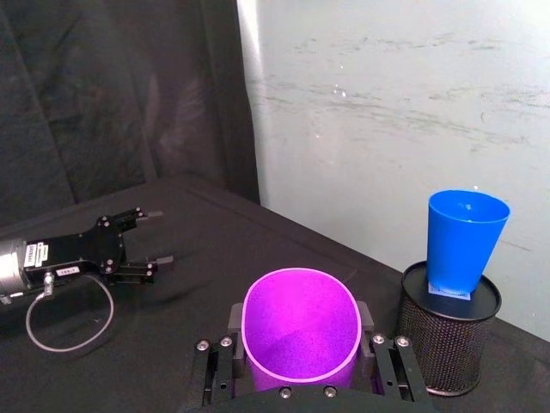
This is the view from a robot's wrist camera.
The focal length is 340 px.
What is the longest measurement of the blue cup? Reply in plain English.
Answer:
A ruler laid along the blue cup would read about 9.3 centimetres.
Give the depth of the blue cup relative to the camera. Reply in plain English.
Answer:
The camera depth at the blue cup is 27.8 centimetres.
